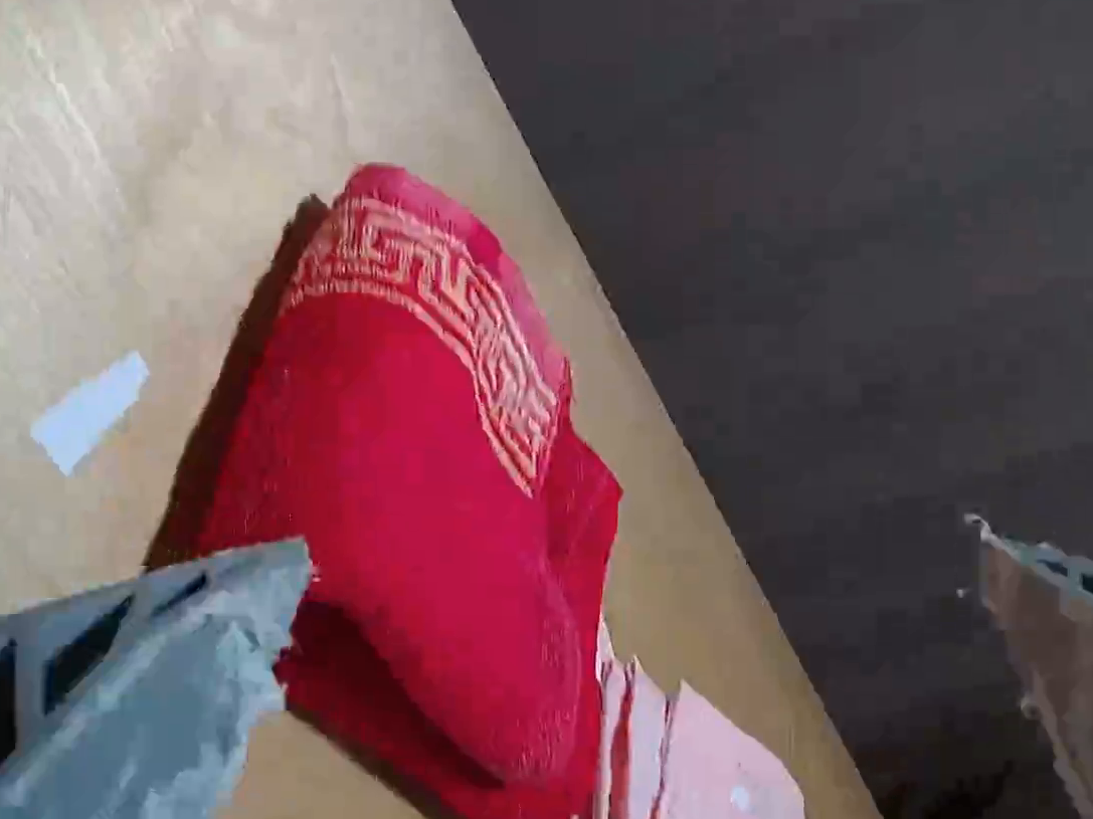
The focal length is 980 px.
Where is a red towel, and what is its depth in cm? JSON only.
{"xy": [409, 441], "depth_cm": 27.0}
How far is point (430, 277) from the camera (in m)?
0.314
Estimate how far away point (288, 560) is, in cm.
10.5
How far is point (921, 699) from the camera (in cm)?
142.5
